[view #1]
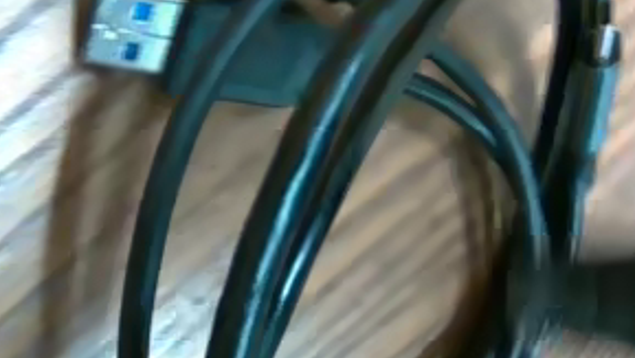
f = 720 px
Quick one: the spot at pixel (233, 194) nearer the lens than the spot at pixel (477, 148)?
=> yes
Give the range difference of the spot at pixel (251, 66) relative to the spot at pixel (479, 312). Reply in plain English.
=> Roughly -0.057m.
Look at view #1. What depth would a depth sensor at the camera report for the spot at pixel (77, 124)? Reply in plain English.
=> Around 0.103m.
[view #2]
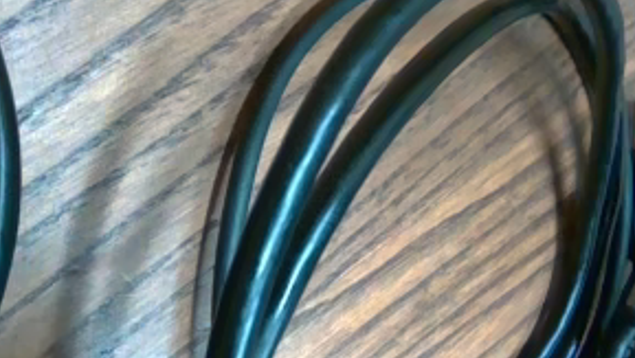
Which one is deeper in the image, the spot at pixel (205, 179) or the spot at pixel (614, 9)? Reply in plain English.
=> That's the spot at pixel (614, 9).
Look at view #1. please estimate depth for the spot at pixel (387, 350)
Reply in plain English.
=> That's 0.153m.
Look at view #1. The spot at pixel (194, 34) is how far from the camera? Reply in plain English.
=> Close to 0.107m.
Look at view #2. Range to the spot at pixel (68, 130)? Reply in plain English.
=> Approximately 0.100m.
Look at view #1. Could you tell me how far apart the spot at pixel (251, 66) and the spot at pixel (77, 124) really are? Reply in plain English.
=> Looks like 0.029m.
